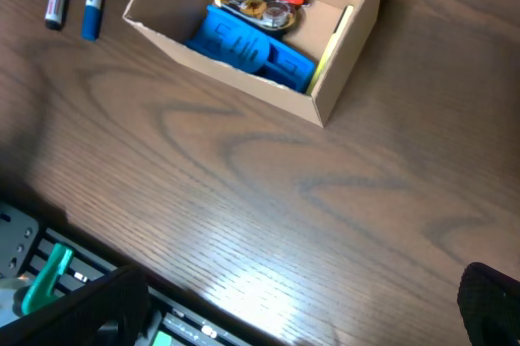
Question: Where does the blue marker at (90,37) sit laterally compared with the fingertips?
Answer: 10.1in to the left

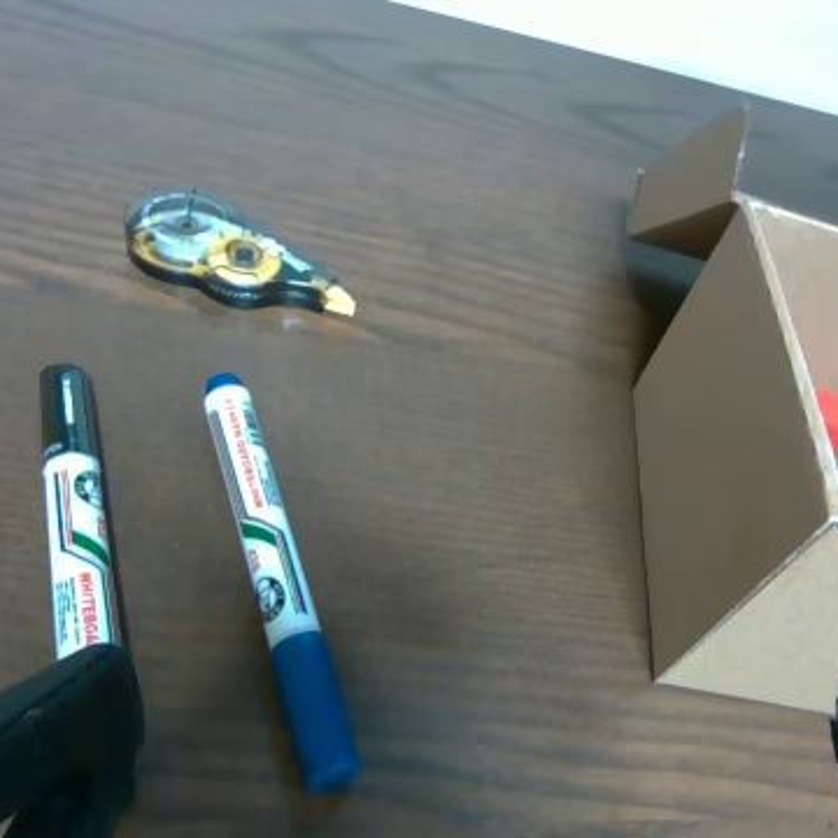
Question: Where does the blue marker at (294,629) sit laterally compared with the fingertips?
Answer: 2.0in to the left

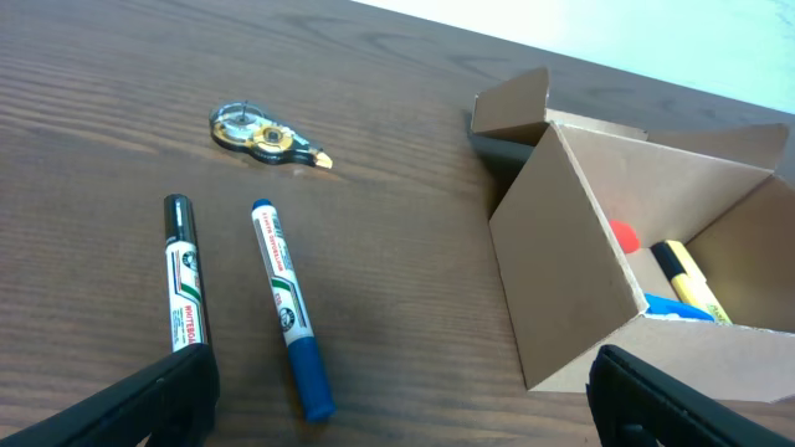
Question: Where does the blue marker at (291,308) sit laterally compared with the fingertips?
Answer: 2.3in to the left

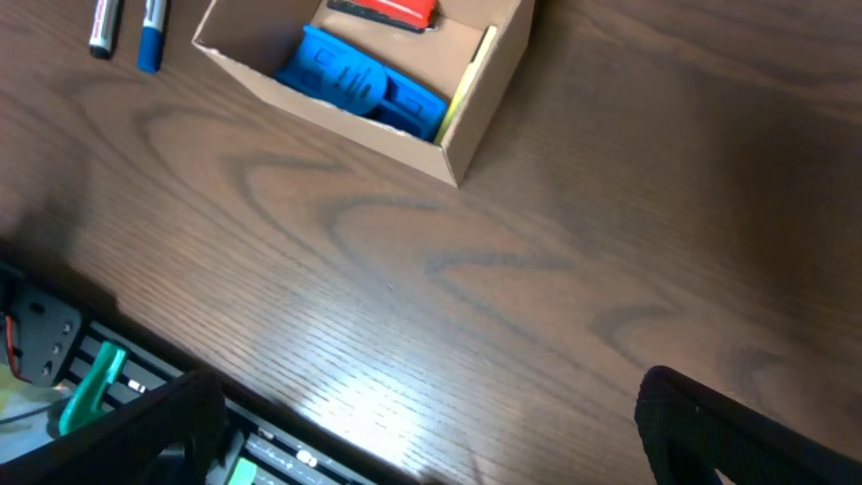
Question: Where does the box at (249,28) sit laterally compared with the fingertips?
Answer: 5.4in to the left

